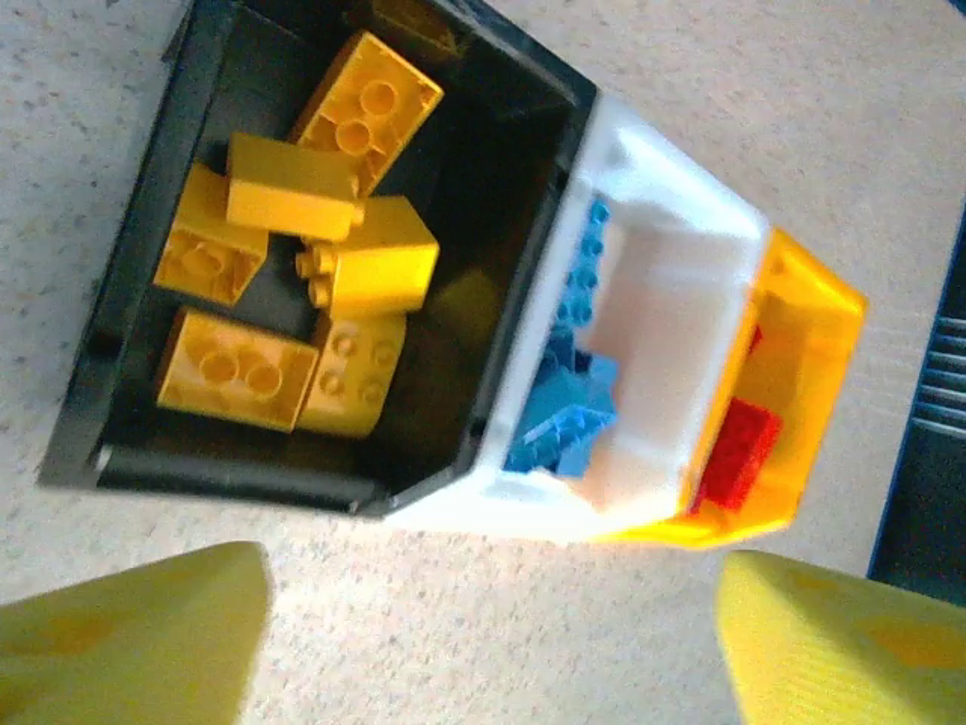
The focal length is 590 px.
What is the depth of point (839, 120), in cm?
42.2
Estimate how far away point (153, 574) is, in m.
0.08
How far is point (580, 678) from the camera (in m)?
0.40
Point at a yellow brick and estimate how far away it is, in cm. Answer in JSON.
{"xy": [373, 98], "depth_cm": 20.3}
